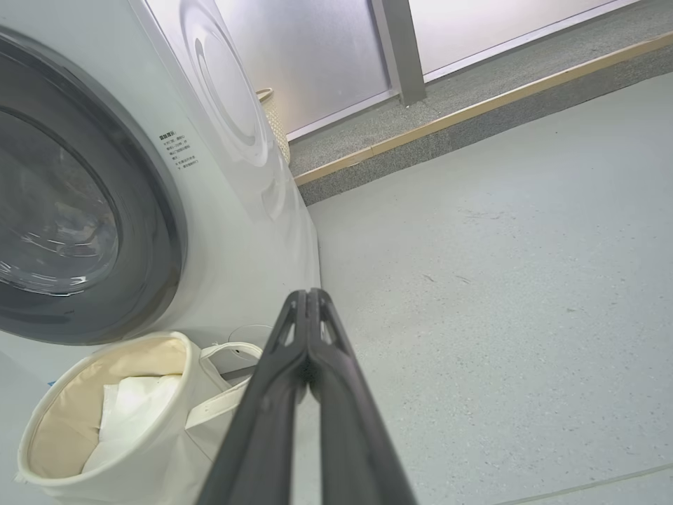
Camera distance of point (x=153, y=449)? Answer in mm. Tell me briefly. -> It's 415 millimeters away.
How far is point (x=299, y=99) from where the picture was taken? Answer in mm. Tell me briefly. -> Depth: 1347 millimeters.
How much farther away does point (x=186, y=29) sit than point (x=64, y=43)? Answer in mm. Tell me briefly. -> Close to 109 millimeters.
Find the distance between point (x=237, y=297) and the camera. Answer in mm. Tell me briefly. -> Close to 573 millimeters.
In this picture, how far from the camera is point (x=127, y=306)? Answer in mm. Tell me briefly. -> Its depth is about 520 millimeters.
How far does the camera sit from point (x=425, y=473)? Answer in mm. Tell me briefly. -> Roughly 477 millimeters from the viewpoint.
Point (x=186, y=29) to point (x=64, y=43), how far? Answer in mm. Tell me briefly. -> roughly 162 millimeters
